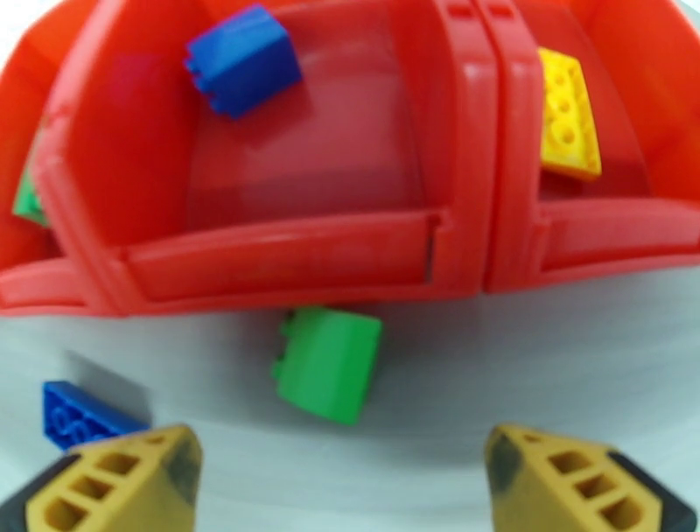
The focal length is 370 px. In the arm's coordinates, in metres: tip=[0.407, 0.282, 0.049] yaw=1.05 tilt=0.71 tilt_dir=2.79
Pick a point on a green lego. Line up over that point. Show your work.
Green lego: pixel (324, 368)
Spot straight below the gripper: (368, 423)
Offset right in the picture ≈ -0.010 m
Offset up in the picture ≈ 0.022 m
Picture right, in the arm's axes = (cos(yaw), sin(yaw)) = (cos(1.05), sin(1.05)) = (0.498, 0.867)
Picture up, in the arm's axes = (-sin(yaw), cos(yaw)) = (-0.867, 0.498)
Move = offset right × picture right + offset up × picture up = -0.010 × (0.498, 0.867) + 0.022 × (-0.867, 0.498) = (-0.024, 0.002) m
New position = tip + move = (0.407, 0.282) + (-0.024, 0.002) = (0.383, 0.284) m
Distance to move = √((-0.024)² + 0.002²) = 0.024 m
Lined up to begin with (within 0.02 m)? 0.024 ≥ 0.02, so no
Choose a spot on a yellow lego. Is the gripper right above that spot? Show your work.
Yellow lego: pixel (570, 137)
Spot straight below the gripper: (368, 423)
Offset right in the picture ≈ 0.088 m
Offset up in the picture ≈ 0.106 m
Picture right, in the arm's axes = (cos(yaw), sin(yaw)) = (cos(1.05), sin(1.05)) = (0.498, 0.867)
Picture up, in the arm's axes = (-sin(yaw), cos(yaw)) = (-0.867, 0.498)
Move = offset right × picture right + offset up × picture up = 0.088 × (0.498, 0.867) + 0.106 × (-0.867, 0.498) = (-0.048, 0.129) m
New position = tip + move = (0.407, 0.282) + (-0.048, 0.129) = (0.359, 0.411) m
Distance to move = √((-0.048)² + 0.129²) = 0.138 m
Lined up (within 0.02 m)? 0.138 ≥ 0.02, so no
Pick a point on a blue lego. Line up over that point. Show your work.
Blue lego: pixel (241, 61)
Spot straight below the gripper: (368, 423)
Offset right in the picture ≈ -0.043 m
Offset up in the picture ≈ 0.135 m
Picture right, in the arm's axes = (cos(yaw), sin(yaw)) = (cos(1.05), sin(1.05)) = (0.498, 0.867)
Picture up, in the arm's axes = (-sin(yaw), cos(yaw)) = (-0.867, 0.498)
Move = offset right × picture right + offset up × picture up = -0.043 × (0.498, 0.867) + 0.135 × (-0.867, 0.498) = (-0.138, 0.030) m
New position = tip + move = (0.407, 0.282) + (-0.138, 0.030) = (0.269, 0.312) m
Distance to move = √((-0.138)² + 0.030²) = 0.141 m
Lined up to begin with (within 0.02 m)? 0.141 ≥ 0.02, so no
